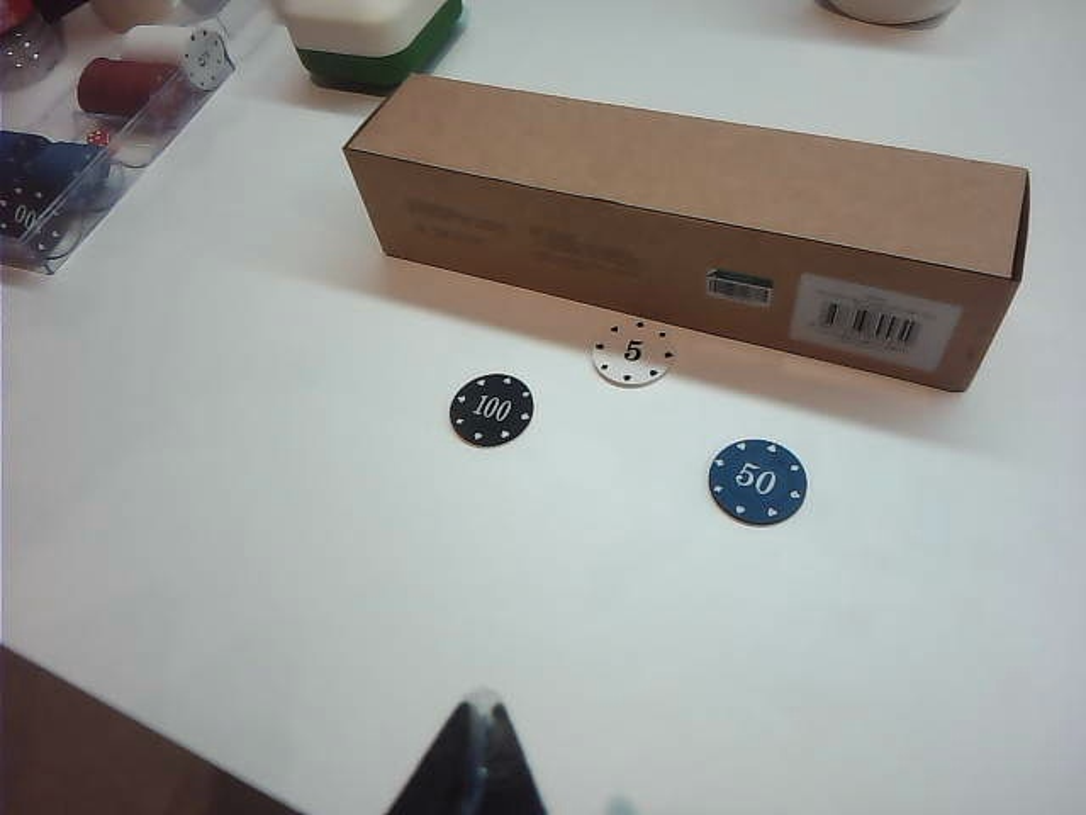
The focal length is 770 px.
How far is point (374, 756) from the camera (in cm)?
27.2
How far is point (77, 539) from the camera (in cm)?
33.8
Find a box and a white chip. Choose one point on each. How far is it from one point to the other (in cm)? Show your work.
Box: at (850, 253), depth: about 29.4 cm
White chip: at (632, 357), depth: about 35.6 cm
Offset across the image: about 8.4 cm
Depth offset = 35.6 - 29.4 = 6.2 cm
Distance = sqrt(offset across the image^2 + depth offset^2) = sqrt(8.4^2 + 6.2^2) = 10.4 cm
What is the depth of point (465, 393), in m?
0.357
